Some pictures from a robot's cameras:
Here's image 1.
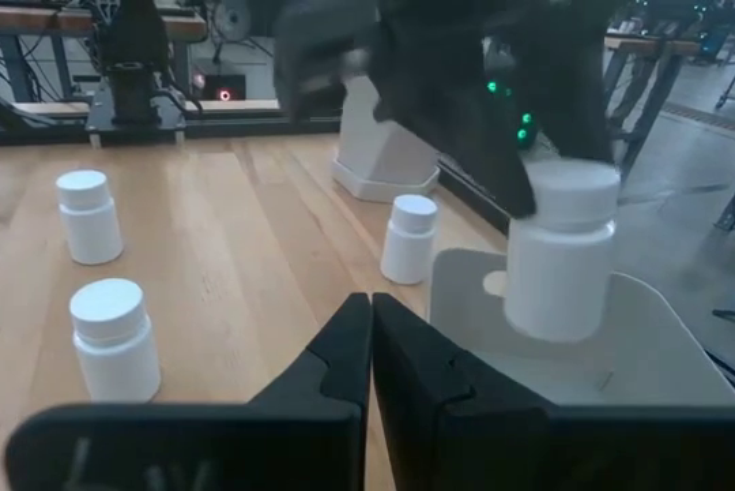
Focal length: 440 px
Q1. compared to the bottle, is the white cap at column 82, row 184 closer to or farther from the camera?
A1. farther

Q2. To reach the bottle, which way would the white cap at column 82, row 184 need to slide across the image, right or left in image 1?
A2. right

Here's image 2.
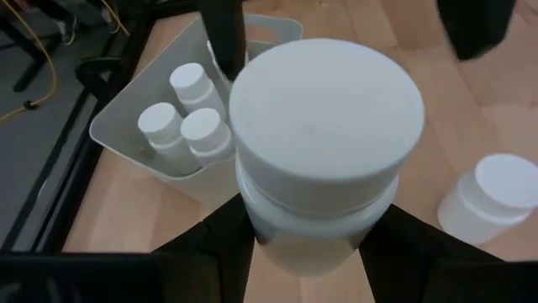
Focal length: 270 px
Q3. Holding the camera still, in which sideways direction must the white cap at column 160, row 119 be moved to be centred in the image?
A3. right

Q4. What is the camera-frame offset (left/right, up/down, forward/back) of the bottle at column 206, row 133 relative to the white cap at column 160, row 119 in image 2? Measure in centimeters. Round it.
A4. right by 5 centimeters; down by 1 centimeter; back by 2 centimeters

